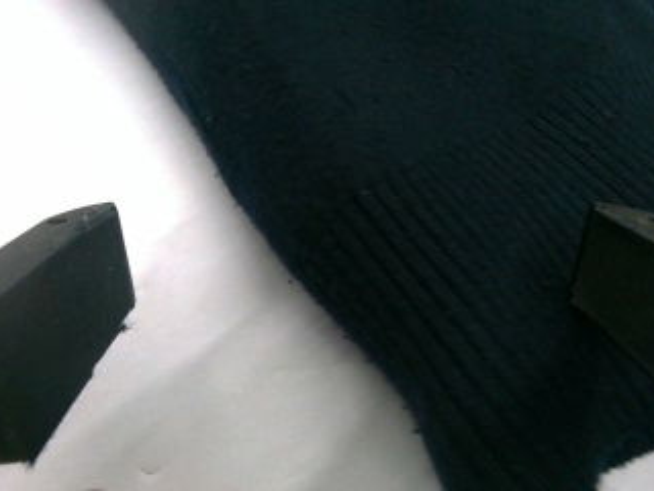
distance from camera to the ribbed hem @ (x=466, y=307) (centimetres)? It's about 9 cm away.
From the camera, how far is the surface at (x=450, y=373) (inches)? The camera is 3 in from the surface at (x=450, y=373).
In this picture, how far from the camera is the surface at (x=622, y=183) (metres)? About 0.12 m.
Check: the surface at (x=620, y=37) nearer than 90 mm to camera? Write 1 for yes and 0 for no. 0
